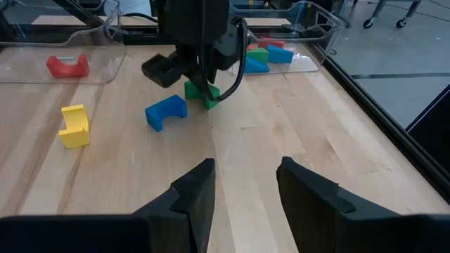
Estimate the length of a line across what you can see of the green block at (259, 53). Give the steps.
Actual size ≈ 4.1 cm
Edges: (251, 50), (267, 57)
Size in the image = √((267 - 251)² + (57 - 50)²) = 17 px
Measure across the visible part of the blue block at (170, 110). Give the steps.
Actual size ≈ 6.7 cm
Edges: (147, 122), (186, 103)
Size in the image = √((186 - 147)² + (122 - 103)²) = 43 px
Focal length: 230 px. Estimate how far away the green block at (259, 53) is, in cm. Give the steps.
Depth = focal length × actual size / size in the image = 230 × 4.1 / 17 = 55.5 cm
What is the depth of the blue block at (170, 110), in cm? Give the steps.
Depth = focal length × actual size / size in the image = 230 × 6.7 / 43 = 35.8 cm
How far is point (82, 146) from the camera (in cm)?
32.9
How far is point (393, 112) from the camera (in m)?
1.826
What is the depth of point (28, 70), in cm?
44.4
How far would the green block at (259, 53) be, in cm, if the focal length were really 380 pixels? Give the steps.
Depth = focal length × actual size / size in the image = 380 × 4.1 / 17 = 91.6 cm
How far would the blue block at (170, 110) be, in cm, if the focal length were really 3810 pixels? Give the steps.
Depth = focal length × actual size / size in the image = 3810 × 6.7 / 43 = 593.7 cm
